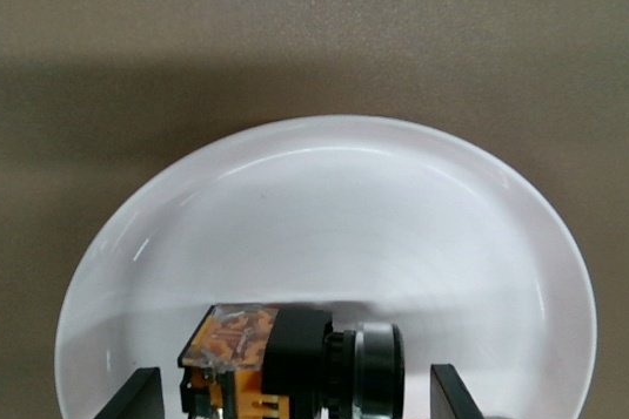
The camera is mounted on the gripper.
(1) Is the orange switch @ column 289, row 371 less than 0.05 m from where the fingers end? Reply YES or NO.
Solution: YES
